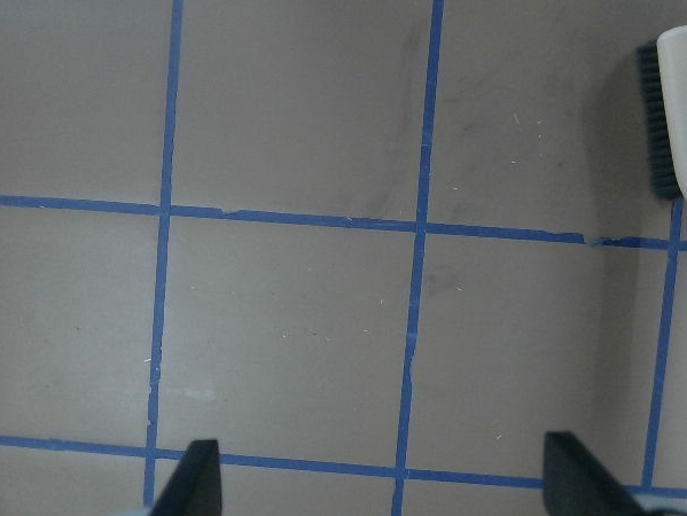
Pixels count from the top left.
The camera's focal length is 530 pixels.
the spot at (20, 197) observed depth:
51 centimeters
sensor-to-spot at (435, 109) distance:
49 centimeters
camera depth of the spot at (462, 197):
50 centimeters
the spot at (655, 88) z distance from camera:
48 centimeters
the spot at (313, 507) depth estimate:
52 centimeters
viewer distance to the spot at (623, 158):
49 centimeters
